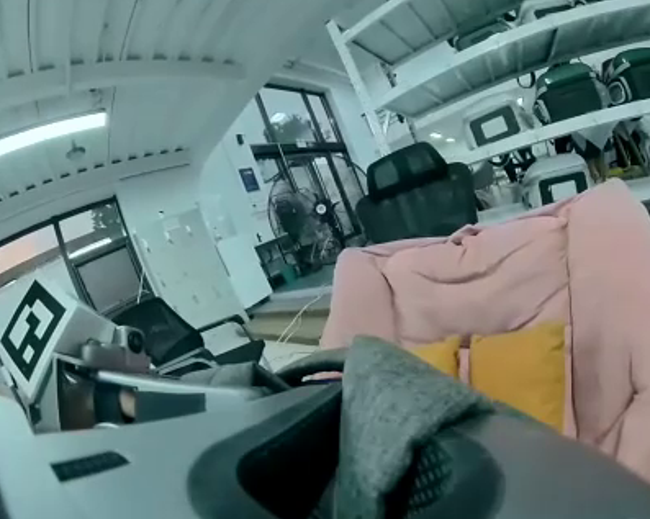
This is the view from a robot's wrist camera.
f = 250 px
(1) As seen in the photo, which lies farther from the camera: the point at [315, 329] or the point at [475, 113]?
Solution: The point at [315, 329] is the farther one.
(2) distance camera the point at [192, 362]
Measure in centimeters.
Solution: Roughly 107.5 centimeters.
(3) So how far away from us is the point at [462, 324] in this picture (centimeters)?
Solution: It's about 42.2 centimeters away.
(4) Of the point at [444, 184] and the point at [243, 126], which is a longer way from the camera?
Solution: It would be the point at [243, 126].
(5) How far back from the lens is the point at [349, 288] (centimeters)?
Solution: Roughly 57.5 centimeters from the viewpoint.
